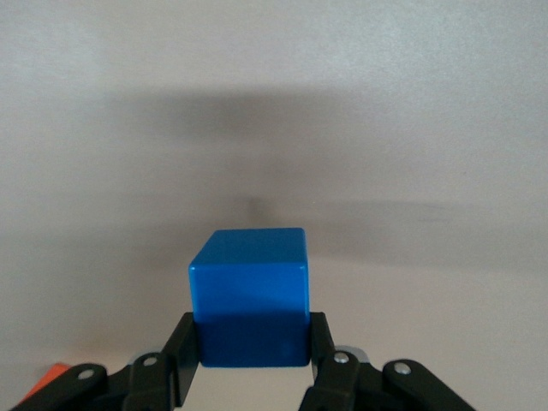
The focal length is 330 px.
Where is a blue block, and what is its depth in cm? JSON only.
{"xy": [248, 274], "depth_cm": 13.9}
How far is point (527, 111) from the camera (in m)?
0.218
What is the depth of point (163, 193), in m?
0.272
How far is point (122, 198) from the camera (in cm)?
27.9
